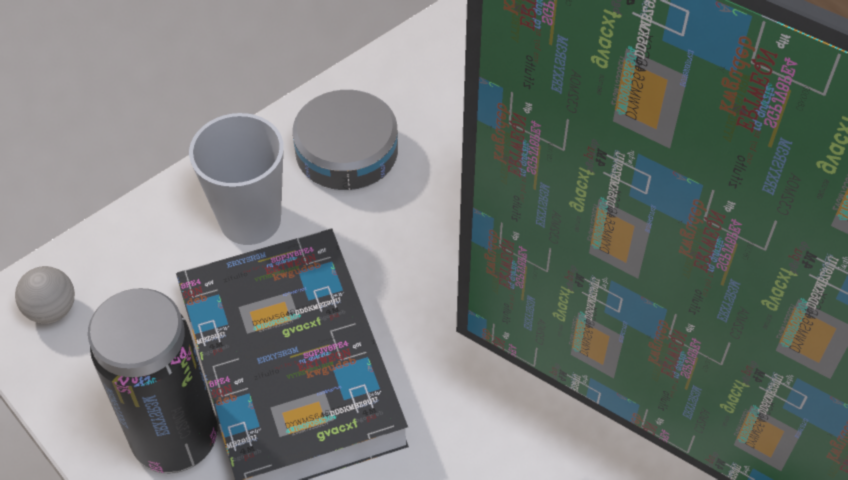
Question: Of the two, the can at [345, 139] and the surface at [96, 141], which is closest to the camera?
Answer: the can at [345, 139]

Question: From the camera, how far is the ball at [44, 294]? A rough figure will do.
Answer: 0.92 meters

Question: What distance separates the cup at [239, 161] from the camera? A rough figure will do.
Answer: 0.99 meters

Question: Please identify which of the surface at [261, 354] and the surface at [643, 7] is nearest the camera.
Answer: the surface at [643, 7]

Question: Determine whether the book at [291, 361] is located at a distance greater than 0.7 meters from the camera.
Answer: yes

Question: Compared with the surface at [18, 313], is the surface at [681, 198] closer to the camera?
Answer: yes

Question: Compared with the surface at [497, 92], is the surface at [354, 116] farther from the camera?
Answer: yes

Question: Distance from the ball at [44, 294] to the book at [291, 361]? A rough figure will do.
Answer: 0.19 meters

